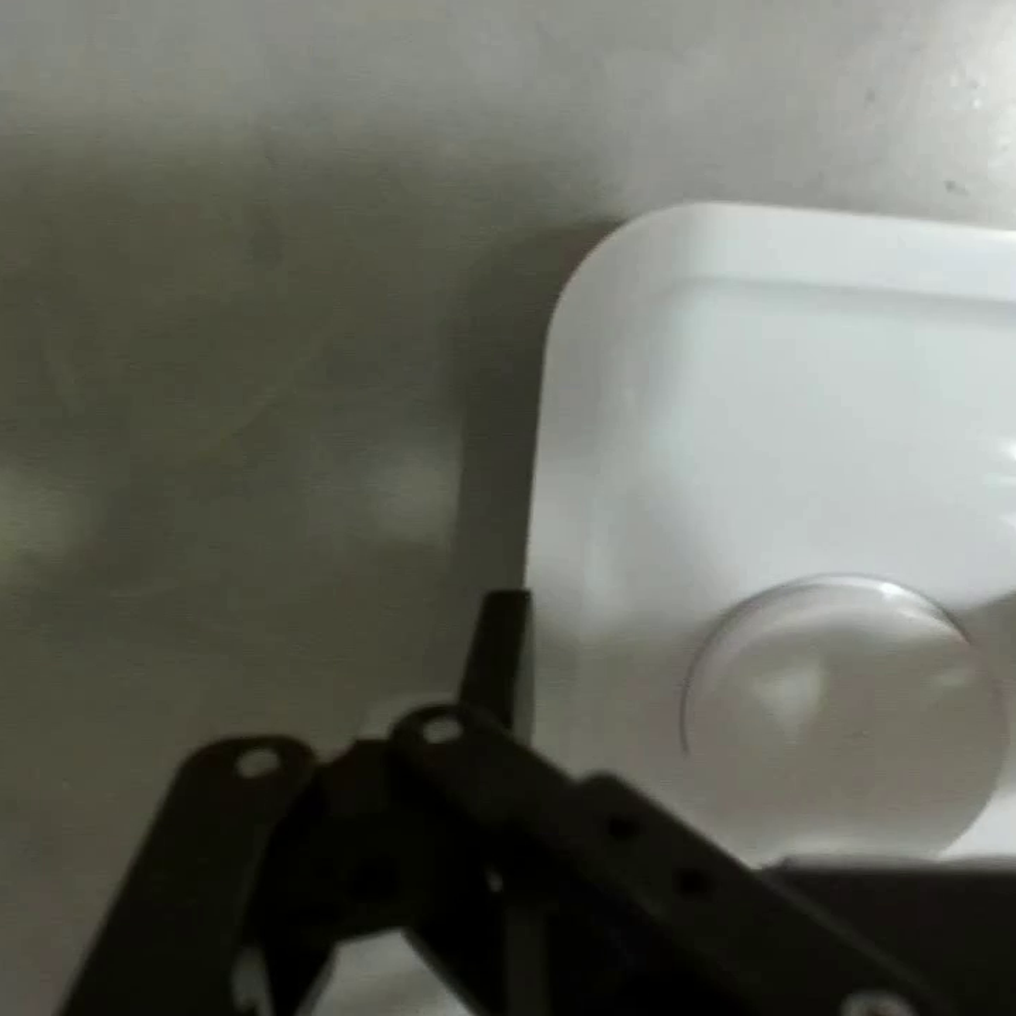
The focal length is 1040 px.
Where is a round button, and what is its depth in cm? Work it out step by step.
Pixel: (843, 703)
Opposite edges: (681, 723), (1003, 712)
Span in pixels = sqrt((1003 - 681)^2 + (723 - 712)^2) = 322 px
Physical span ≈ 5.8 cm
Distance = focal length * physical span / span in pixels = 1040 * 5.8 / 322 = 18.7 cm
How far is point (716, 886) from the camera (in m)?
0.085
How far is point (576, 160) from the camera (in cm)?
17.8
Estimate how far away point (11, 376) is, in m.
0.188
